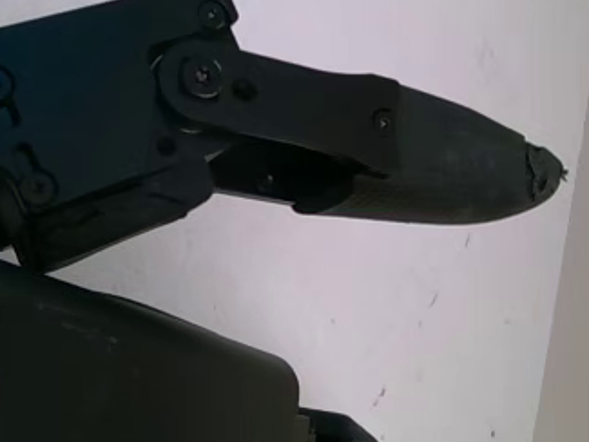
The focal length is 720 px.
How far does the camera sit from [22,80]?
70 mm

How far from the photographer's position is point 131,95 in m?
0.08

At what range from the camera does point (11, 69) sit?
6.9cm

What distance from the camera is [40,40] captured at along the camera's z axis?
0.07 metres

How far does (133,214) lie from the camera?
0.08 m

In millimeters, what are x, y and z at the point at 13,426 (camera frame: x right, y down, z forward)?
(-24, 18, 61)

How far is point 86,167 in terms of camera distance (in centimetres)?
7.3

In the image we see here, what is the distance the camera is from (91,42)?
0.07 meters

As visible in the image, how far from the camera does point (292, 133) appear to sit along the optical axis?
85 mm

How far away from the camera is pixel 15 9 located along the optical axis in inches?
5.36
